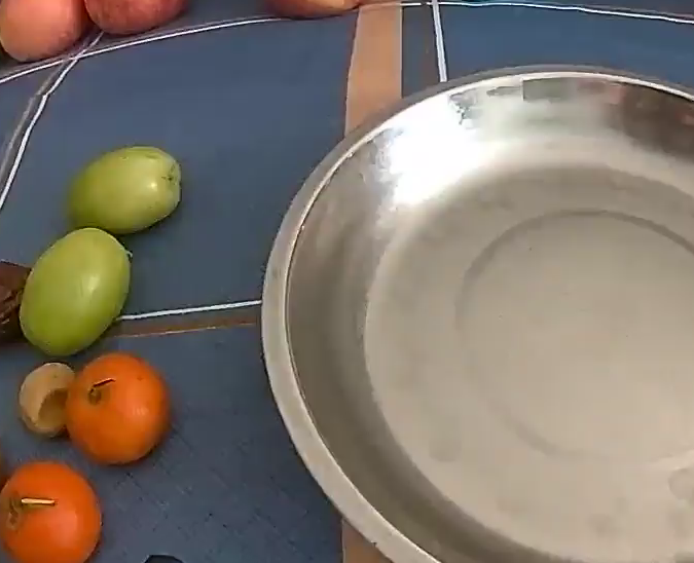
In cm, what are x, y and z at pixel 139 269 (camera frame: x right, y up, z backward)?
(-8.7, 0.7, -25.4)

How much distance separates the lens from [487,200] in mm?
249

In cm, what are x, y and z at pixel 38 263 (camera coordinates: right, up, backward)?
(-12.0, 1.1, -22.4)

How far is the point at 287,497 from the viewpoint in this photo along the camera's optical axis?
0.185 metres

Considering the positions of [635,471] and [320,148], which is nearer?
[635,471]

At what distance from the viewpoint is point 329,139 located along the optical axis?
27.8 centimetres

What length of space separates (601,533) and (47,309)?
0.203 m

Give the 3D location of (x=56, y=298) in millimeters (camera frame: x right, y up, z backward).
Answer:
(-107, -3, -215)

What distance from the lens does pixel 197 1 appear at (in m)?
0.414

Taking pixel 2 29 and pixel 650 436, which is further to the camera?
pixel 2 29

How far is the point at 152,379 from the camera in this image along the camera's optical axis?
0.195m

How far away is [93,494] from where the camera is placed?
0.596 feet

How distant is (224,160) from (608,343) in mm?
183

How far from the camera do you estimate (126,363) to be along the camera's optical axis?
195 millimetres

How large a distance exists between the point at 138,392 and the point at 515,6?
0.307 metres

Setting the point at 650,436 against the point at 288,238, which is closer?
the point at 650,436

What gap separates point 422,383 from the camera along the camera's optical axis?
0.202 meters

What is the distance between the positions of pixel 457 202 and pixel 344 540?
0.455ft

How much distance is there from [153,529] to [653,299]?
0.630 feet

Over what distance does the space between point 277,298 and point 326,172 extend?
0.057 meters

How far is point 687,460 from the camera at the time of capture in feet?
0.564

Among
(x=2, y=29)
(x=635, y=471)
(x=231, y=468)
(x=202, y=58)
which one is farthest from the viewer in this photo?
(x=2, y=29)

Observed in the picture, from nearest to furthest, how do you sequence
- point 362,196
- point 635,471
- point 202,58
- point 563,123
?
point 635,471 < point 362,196 < point 563,123 < point 202,58
